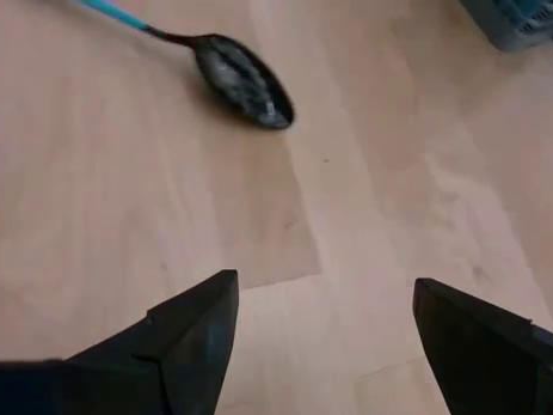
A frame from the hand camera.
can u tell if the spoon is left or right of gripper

left

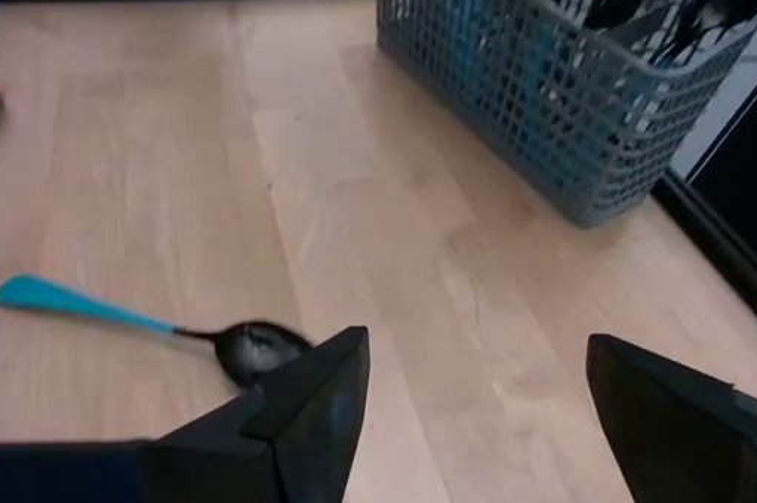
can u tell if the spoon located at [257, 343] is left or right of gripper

left

